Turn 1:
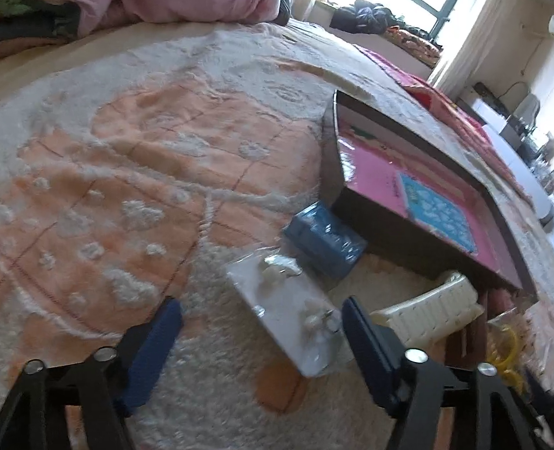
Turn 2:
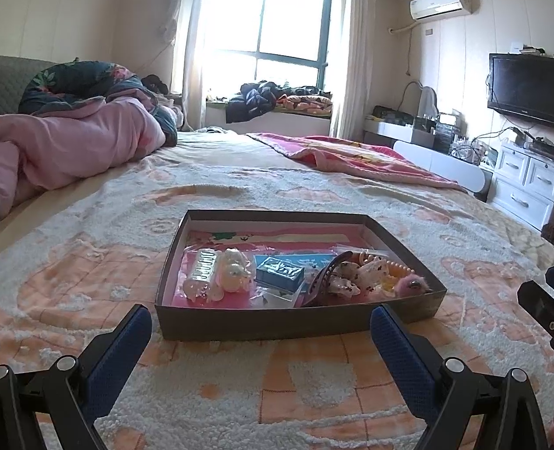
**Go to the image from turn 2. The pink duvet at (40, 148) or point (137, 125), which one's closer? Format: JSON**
{"result": "pink duvet at (40, 148)"}

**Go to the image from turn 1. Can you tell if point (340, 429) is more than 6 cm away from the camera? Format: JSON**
{"result": true}

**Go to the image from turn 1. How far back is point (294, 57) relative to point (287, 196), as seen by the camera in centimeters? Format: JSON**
{"result_cm": 31.3}

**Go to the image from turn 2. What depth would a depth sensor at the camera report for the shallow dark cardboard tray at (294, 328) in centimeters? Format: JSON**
{"result_cm": 22.3}

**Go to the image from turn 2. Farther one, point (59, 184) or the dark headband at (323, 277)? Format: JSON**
{"result": "point (59, 184)"}

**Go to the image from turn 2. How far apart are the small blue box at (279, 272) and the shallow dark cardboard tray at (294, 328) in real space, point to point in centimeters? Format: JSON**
{"result_cm": 5.6}

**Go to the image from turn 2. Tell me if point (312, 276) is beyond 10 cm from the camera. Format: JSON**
{"result": true}

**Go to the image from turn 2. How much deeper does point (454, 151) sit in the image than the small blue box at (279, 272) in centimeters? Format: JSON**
{"result_cm": 165.8}

